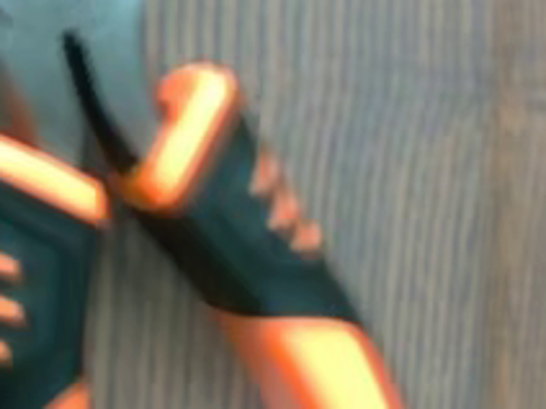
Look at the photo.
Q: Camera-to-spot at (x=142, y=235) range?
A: 10.7 centimeters
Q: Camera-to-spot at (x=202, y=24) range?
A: 10.9 centimeters
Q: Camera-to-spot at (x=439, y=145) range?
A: 12.8 centimeters
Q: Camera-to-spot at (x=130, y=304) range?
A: 10.8 centimeters
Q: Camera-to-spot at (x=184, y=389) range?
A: 11.2 centimeters
